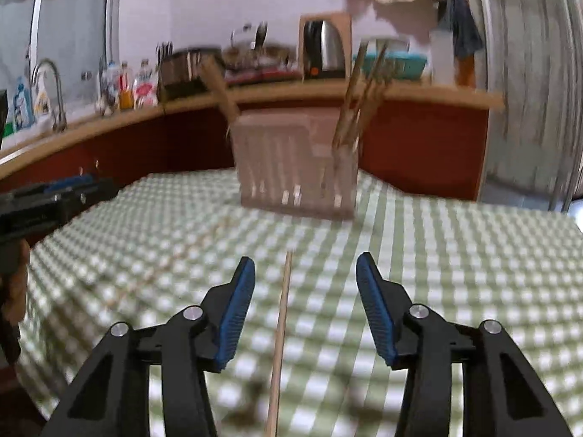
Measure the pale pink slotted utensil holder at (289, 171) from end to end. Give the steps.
Actual size ≈ 15.7 cm
Edge pixels: (294, 109), (294, 214)
Size in pixels = 214 − 109 = 105 px
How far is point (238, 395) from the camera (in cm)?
14.7
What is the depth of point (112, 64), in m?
1.050
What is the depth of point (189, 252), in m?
0.318
